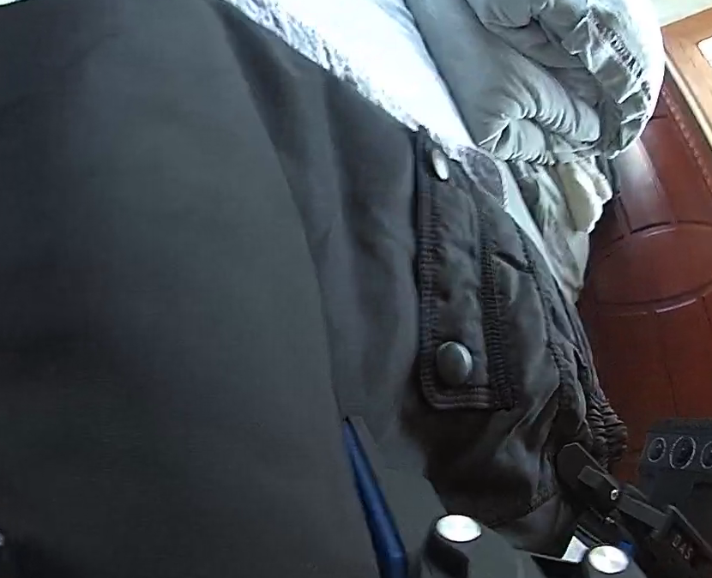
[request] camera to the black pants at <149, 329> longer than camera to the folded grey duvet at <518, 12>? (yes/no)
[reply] No
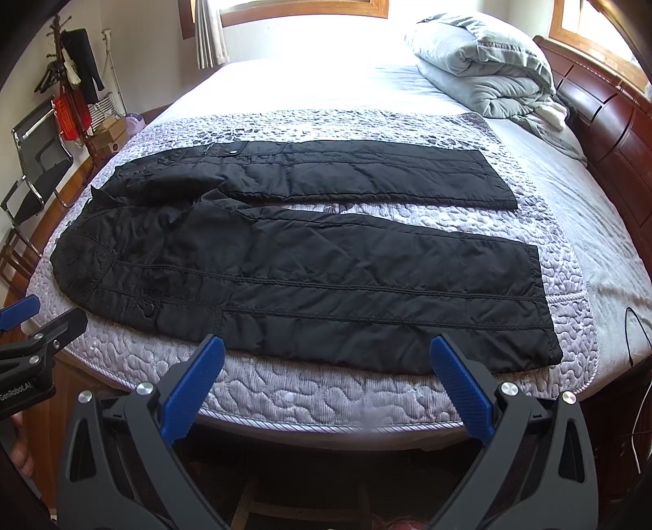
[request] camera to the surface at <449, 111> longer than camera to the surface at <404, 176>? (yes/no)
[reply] Yes
